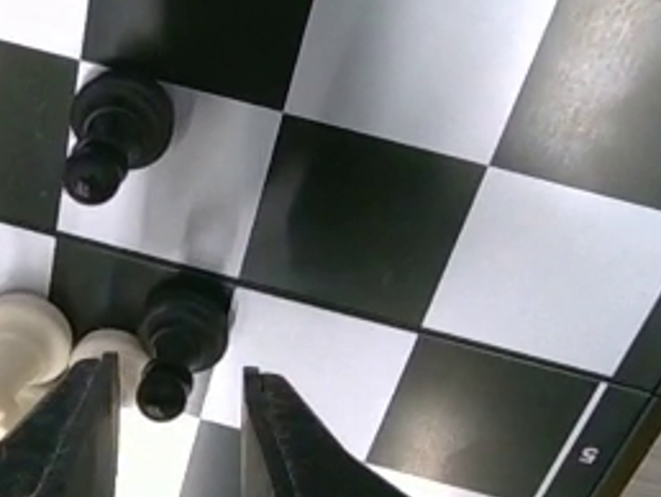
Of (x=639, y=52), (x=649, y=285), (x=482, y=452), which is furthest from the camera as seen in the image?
(x=482, y=452)

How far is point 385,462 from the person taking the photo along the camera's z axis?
7.40 inches

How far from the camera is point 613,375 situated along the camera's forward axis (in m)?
0.174

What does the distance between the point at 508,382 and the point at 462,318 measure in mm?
16

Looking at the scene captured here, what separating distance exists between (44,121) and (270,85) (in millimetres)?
36

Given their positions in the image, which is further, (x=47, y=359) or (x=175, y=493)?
(x=175, y=493)

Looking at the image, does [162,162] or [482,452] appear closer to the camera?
[162,162]

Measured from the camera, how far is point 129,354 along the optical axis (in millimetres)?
173

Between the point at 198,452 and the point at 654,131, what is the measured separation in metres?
0.099

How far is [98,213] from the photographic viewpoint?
162 mm

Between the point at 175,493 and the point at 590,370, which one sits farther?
the point at 175,493

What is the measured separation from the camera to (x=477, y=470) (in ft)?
0.615

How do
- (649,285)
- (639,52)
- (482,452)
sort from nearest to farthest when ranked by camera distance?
(639,52) < (649,285) < (482,452)

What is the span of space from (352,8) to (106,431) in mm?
67

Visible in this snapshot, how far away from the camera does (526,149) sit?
152 millimetres

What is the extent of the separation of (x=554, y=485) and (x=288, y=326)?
2.29 inches

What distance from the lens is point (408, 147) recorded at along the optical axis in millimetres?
153

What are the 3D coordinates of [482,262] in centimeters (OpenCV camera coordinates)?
(2.4, 0.2, 16.3)

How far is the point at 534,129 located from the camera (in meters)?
0.150

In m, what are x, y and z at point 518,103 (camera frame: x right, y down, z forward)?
(0.026, -0.021, 0.148)

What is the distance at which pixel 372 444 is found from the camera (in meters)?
0.186

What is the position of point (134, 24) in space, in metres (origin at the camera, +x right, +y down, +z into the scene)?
(-0.029, -0.033, 0.145)

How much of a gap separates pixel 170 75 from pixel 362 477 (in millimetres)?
74
